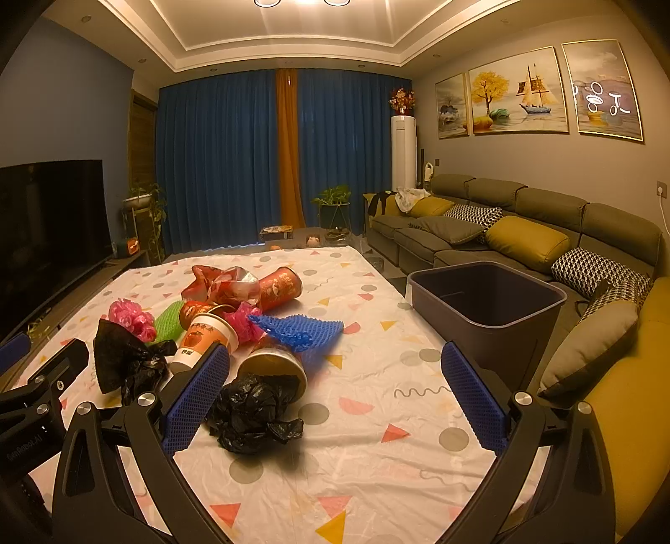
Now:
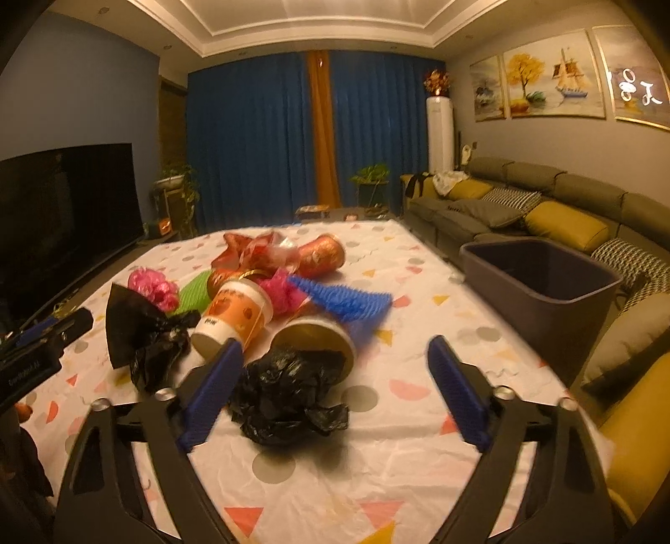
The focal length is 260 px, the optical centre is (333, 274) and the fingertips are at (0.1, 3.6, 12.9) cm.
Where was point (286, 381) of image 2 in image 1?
[251, 401]
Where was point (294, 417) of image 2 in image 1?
[259, 429]
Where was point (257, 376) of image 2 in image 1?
[228, 398]
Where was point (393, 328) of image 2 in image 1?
[343, 353]
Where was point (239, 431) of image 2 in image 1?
[217, 443]
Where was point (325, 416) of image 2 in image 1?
[283, 429]
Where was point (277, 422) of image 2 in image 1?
[245, 433]
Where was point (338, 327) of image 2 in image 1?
[291, 357]
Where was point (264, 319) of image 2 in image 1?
[231, 348]
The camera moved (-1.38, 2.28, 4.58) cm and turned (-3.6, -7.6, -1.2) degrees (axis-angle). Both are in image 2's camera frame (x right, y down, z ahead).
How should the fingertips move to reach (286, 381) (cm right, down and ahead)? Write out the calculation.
Same point in image 1: (251, 401)
Lens distortion: too large to triangulate
Depth ≈ 16.5 cm
Right of the camera ≈ -3.2 cm
Down from the camera ≈ 7.3 cm
From the fingertips = (right, down, depth) - fingertips = (-3.2, 7.3, 16.5) - (0.1, 3.6, 12.9) = (-3.3, 3.7, 3.6) cm
Would closing now pinch that exact spot? no
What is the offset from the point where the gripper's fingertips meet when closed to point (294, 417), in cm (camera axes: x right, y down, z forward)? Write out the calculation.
Same point in image 1: (259, 429)
Lens distortion: too large to triangulate
Depth ≈ 16.1 cm
Right of the camera ≈ -2.7 cm
Down from the camera ≈ 10.1 cm
From the fingertips = (right, down, depth) - fingertips = (-2.7, 10.1, 16.1) - (0.1, 3.6, 12.9) = (-2.8, 6.5, 3.2) cm
Would closing now pinch that exact spot? no
